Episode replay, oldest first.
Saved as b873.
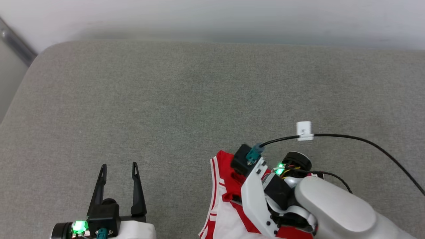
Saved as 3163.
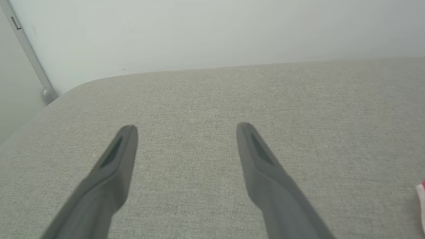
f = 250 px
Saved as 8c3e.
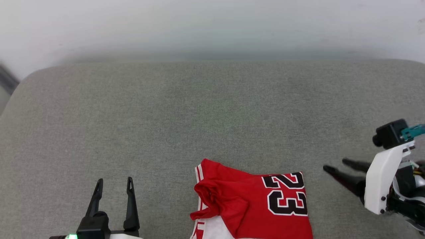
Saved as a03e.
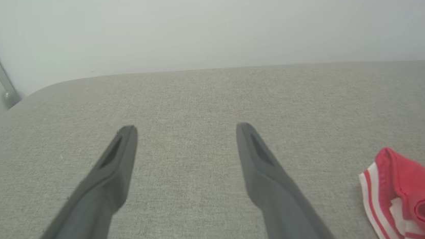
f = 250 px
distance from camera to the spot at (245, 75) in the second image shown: 437 millimeters
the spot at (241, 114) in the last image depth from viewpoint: 330 millimeters
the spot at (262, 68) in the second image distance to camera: 456 millimeters
